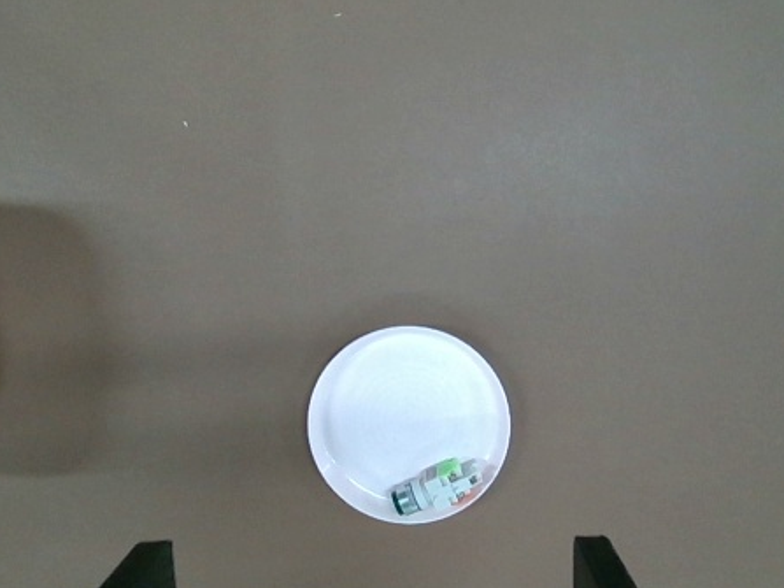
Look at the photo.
Operator: Width of the white plate please.
Robot: about 185 mm
